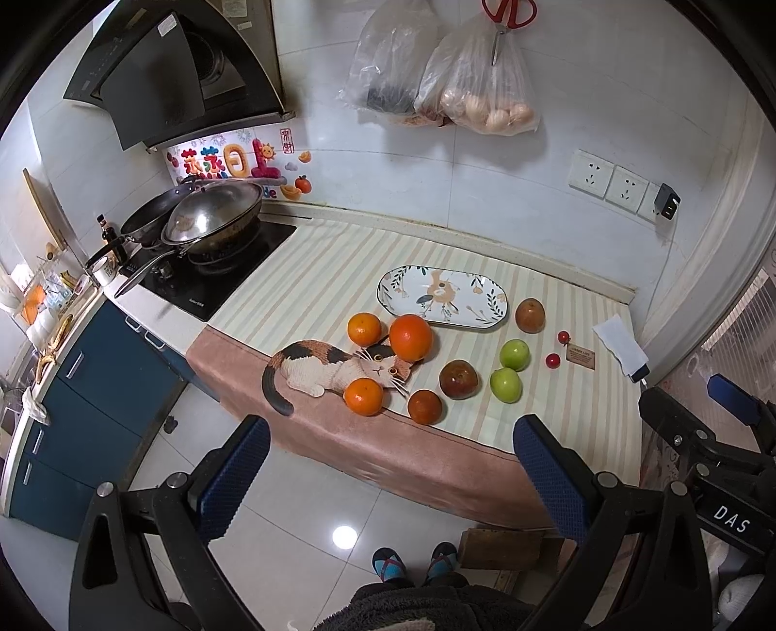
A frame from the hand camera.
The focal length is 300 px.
Query: Of the two objects the dark orange fruit located at (425,406) and the empty oval floral plate located at (443,297), which is shorter lengthwise in real life?
a. the dark orange fruit b. the empty oval floral plate
Result: a. the dark orange fruit
Query: Which side of the image would the dark orange fruit located at (425,406) move toward on its way to the small card, the left or the right?
a. left b. right
Result: b. right
Query: Using the dark orange fruit located at (425,406) as the anchor, say whether the lidded wok is right or left of it in the image.
a. right b. left
Result: b. left
Query: Looking at the picture, is the lidded wok down or up from the small card? Just say which.
a. down b. up
Result: b. up
Query: Pretend the robot grabs the lidded wok and brings it to the empty oval floral plate located at (443,297). Does the gripper carry it left or right in the frame?
a. left b. right
Result: b. right
Query: To head to the dark orange fruit located at (425,406), should the lidded wok move down or up in the image?
a. up b. down
Result: b. down
